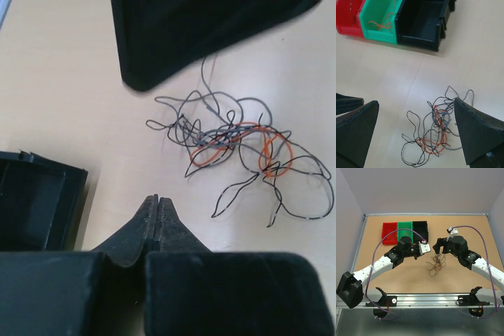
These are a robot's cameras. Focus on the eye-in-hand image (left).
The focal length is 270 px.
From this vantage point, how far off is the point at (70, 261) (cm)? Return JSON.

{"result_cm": 3.3}

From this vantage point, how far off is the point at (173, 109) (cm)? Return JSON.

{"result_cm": 35.7}

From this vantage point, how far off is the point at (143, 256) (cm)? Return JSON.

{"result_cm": 7.1}

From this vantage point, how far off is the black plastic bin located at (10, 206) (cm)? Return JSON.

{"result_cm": 40.4}

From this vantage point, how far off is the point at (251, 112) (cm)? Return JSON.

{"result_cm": 32.2}

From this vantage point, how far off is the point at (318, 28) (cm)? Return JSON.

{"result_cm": 32.0}

